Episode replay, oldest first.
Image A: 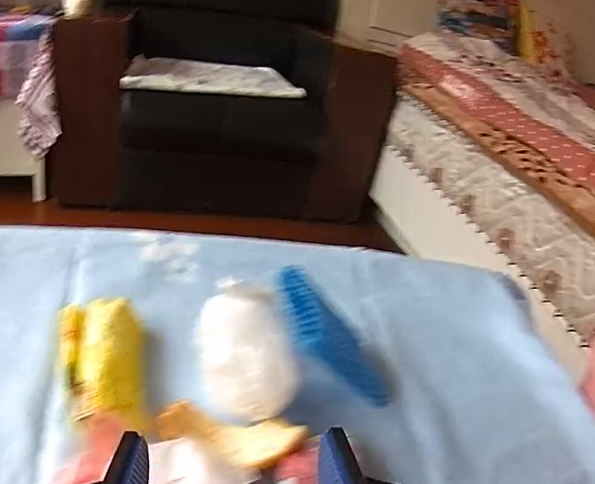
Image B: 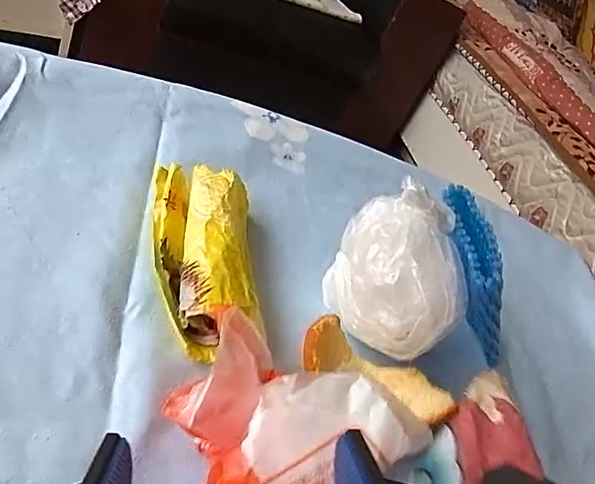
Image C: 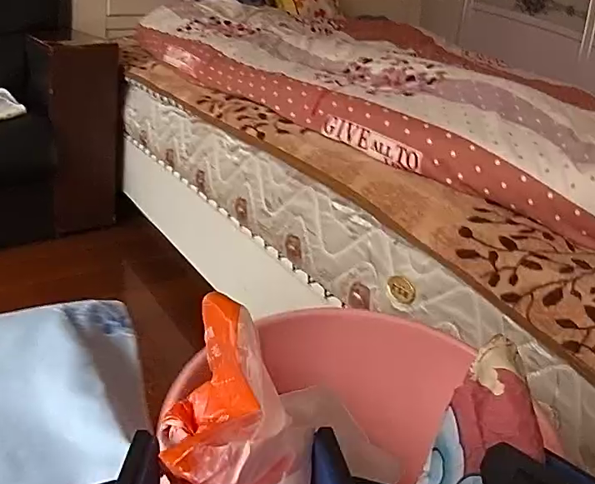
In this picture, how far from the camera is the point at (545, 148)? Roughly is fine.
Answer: 0.61m
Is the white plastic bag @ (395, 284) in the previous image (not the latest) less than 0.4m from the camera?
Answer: Yes
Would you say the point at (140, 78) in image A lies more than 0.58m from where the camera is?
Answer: Yes
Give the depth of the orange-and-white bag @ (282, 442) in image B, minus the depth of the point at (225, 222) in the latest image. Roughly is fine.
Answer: -0.88m
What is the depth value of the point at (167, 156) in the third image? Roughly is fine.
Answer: 1.16m
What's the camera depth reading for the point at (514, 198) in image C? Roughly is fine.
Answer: 0.60m
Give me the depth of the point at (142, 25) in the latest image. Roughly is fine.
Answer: 1.45m
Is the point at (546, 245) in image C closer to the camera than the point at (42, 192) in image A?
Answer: Yes
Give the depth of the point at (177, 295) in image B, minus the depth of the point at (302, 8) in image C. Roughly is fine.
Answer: -1.76m
